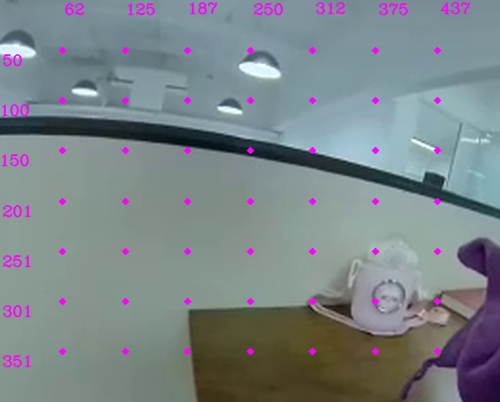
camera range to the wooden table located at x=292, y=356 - 0.36m
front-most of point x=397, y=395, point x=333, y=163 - point x=397, y=395
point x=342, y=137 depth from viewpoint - 4.41m
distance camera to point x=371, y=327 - 0.42m
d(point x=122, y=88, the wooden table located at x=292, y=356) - 6.86m
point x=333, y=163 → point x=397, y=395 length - 0.40m
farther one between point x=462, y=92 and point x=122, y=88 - point x=122, y=88
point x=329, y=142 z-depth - 4.76m
